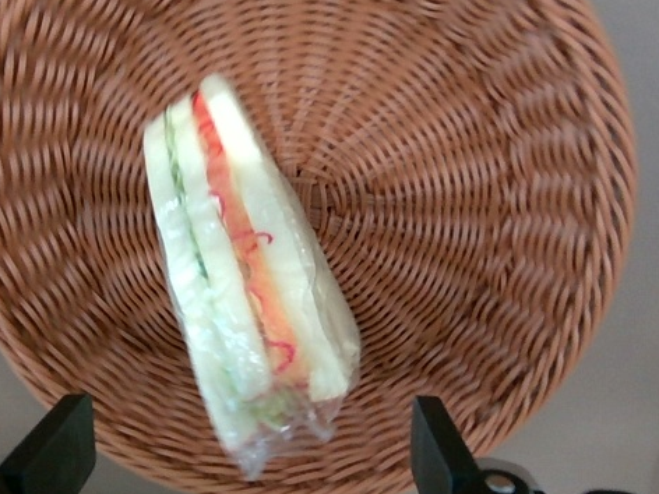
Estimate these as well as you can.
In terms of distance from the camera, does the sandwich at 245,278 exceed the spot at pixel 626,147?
nope
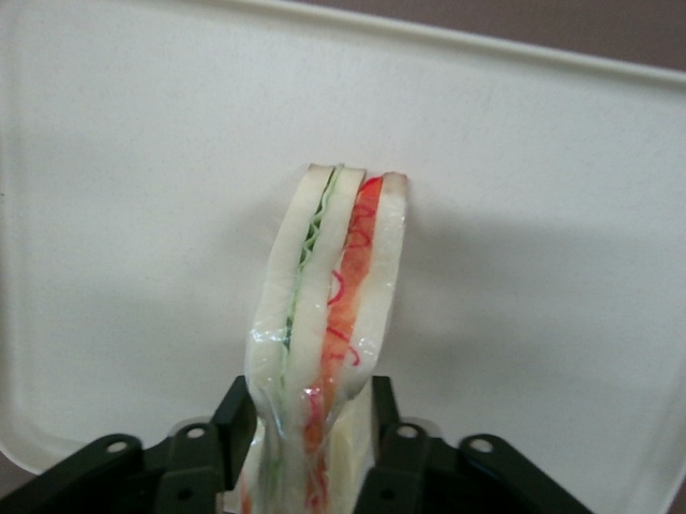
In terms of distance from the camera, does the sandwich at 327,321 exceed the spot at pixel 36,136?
nope
